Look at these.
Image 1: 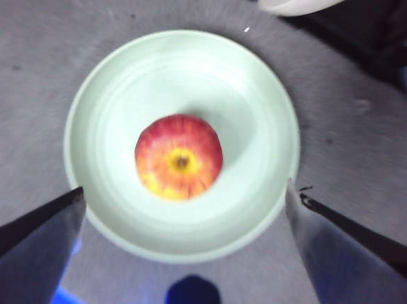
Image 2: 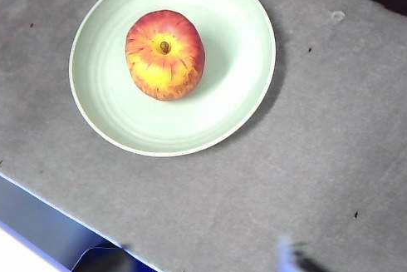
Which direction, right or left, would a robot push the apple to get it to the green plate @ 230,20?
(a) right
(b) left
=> a
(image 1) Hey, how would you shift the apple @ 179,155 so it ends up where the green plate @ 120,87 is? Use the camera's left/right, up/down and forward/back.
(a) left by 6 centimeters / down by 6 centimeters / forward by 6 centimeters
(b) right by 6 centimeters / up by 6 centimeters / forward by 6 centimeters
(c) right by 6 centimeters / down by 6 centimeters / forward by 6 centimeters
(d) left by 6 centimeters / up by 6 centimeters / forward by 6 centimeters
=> d
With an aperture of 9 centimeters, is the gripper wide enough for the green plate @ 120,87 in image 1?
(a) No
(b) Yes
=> a
